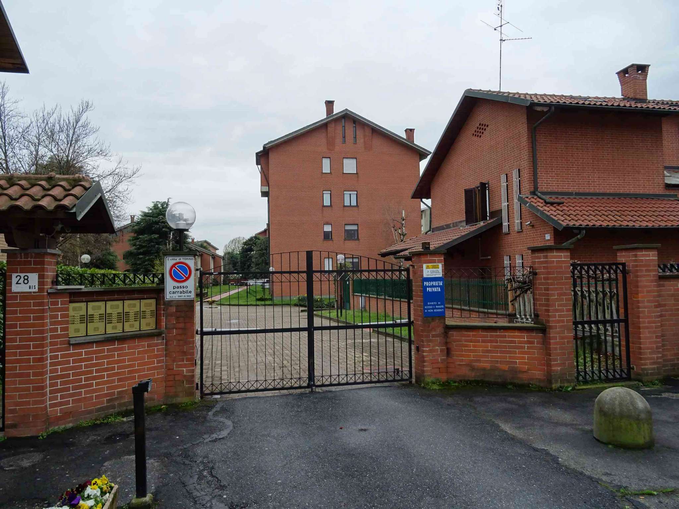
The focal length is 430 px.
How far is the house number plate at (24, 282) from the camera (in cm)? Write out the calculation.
Edges: (11, 282), (38, 282)
True size ~ 32.7 cm
Apparent size = 38 - 11 = 27 px
Depth = focal length * true size / apparent size = 430 * 32.7 / 27 = 520.8 cm
